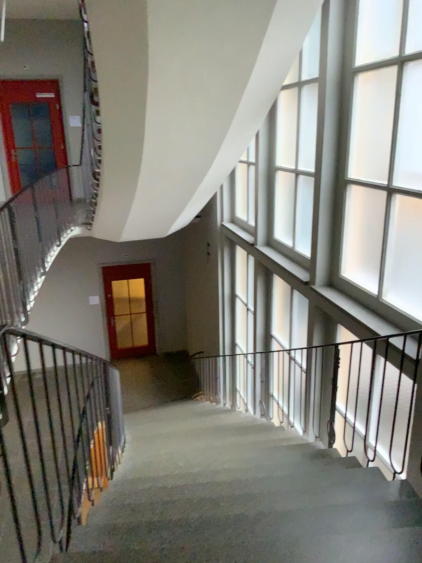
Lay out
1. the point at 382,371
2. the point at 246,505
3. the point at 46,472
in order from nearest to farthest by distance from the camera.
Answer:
the point at 46,472
the point at 246,505
the point at 382,371

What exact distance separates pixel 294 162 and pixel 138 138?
1424mm

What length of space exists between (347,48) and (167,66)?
57.8 inches

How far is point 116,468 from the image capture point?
327cm

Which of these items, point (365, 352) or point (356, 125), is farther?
point (356, 125)

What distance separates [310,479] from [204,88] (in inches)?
112

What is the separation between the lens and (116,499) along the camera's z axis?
8.18 feet

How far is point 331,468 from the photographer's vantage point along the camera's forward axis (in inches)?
113

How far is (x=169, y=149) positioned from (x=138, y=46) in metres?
1.46

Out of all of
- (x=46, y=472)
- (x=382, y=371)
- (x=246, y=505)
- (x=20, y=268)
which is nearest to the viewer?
(x=46, y=472)

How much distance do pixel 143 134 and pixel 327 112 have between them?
159cm

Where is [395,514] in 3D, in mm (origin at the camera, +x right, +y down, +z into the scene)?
(774, 998, 1951)

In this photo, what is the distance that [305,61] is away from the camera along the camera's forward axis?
3.76 meters

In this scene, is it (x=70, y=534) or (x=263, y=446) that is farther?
(x=263, y=446)

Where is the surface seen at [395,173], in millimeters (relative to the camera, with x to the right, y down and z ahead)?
(1254, -686, 3162)

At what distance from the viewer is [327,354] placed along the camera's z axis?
3.67m

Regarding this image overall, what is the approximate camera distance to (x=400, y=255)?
322 cm

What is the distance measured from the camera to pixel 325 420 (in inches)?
140

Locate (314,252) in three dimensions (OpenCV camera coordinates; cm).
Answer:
(93, -20, 420)

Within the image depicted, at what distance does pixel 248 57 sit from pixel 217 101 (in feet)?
1.74

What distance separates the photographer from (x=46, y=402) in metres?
1.80

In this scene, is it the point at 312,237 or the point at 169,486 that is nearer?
the point at 169,486

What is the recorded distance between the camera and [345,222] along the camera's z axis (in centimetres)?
408
